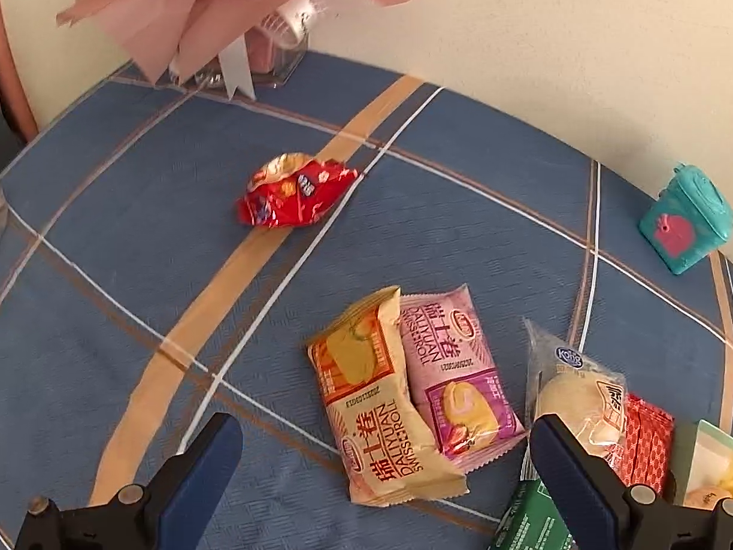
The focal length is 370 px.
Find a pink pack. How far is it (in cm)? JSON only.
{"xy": [459, 377], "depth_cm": 18.0}
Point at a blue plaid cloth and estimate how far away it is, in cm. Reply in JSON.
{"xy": [85, 322], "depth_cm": 19.2}
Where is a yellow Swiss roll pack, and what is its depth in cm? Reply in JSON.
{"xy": [378, 401], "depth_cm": 16.0}
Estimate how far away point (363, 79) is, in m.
0.345
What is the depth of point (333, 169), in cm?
20.7
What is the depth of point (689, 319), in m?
0.263
